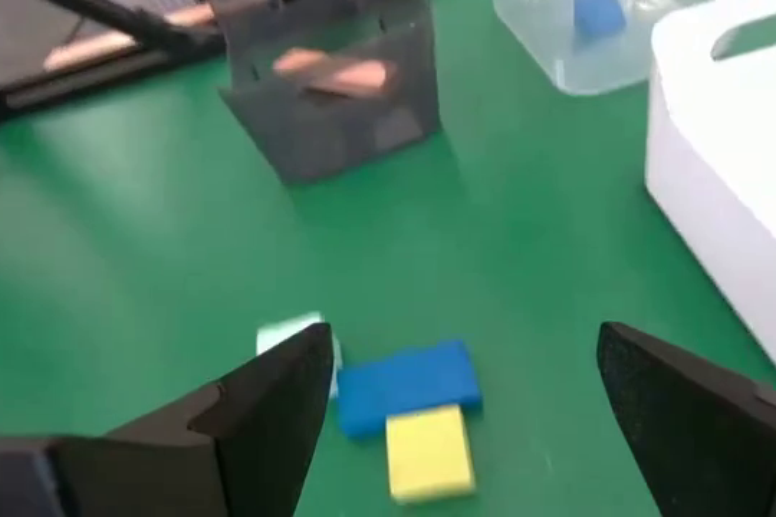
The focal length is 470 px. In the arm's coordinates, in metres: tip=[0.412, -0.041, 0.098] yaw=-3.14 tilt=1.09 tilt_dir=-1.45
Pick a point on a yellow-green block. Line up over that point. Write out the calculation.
Yellow-green block: pixel (431, 474)
Where the gripper would land: (504, 474)
Offset right in the image ≈ -0.027 m
Offset up in the image ≈ -0.003 m
Image right, in the arm's axes = (cos(yaw), sin(yaw)) = (cos(-3.14), sin(-3.14)) = (-1.000, -0.002)
Image up, in the arm's axes = (-sin(yaw), cos(yaw)) = (0.002, -1.000)
Move = offset right × image right + offset up × image up = -0.027 × (-1.000, -0.002) + (-0.003) × (0.002, -1.000) = (0.027, 0.003) m
New position = tip + move = (0.412, -0.041) + (0.027, 0.003) = (0.439, -0.038) m
Length of the move = √(0.027² + 0.003²) = 0.027 m
Lined up to begin with (within 0.02 m)? 0.027 ≥ 0.02, so no
